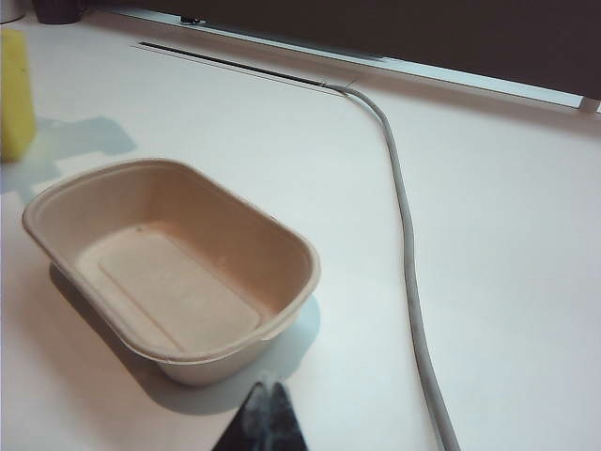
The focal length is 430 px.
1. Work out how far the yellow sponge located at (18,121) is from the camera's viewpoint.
Roughly 0.391 meters.
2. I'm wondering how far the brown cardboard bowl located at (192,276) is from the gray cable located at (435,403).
Estimated: 0.173 meters.
